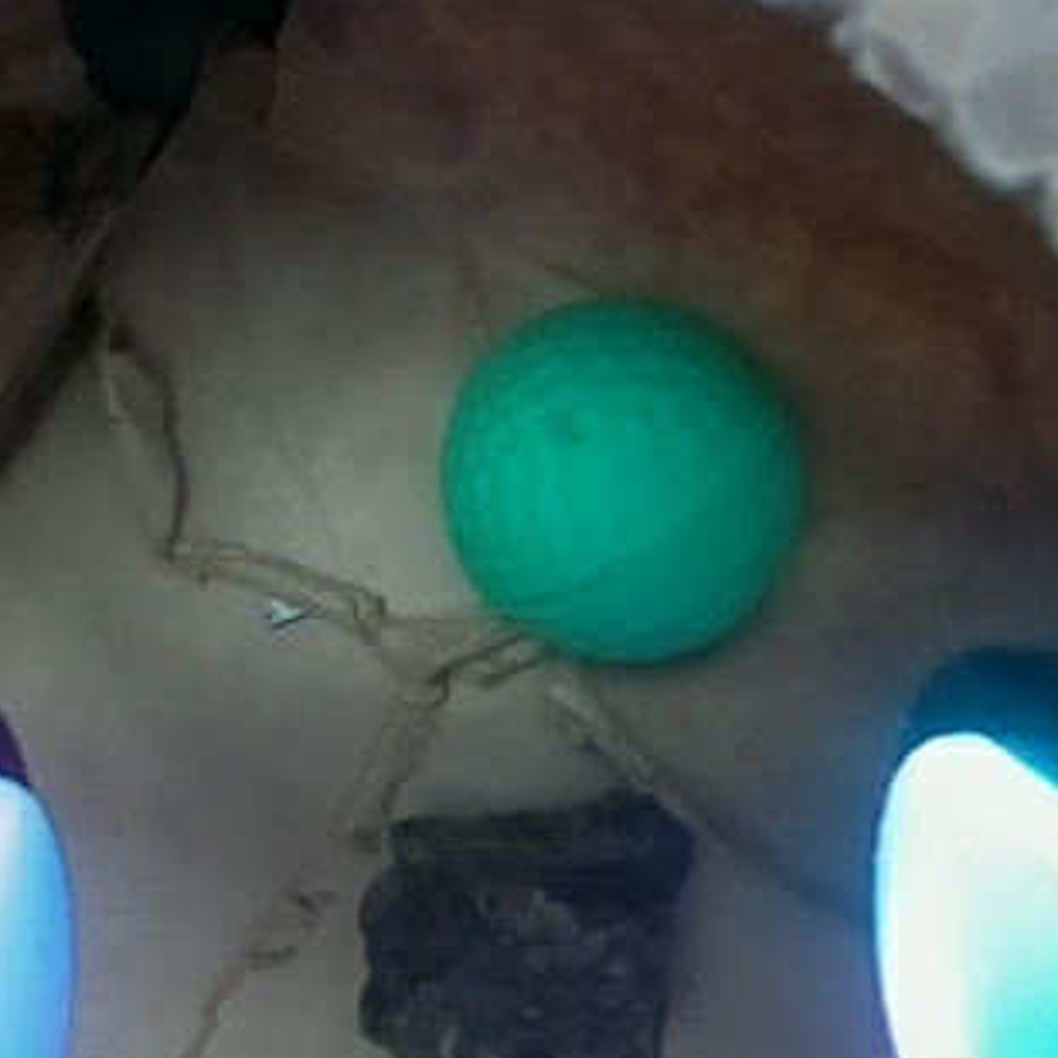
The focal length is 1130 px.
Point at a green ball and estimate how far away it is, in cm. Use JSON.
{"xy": [620, 447], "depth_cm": 11.8}
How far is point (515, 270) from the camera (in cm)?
15.0
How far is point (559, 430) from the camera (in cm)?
12.0
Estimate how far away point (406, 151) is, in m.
0.145
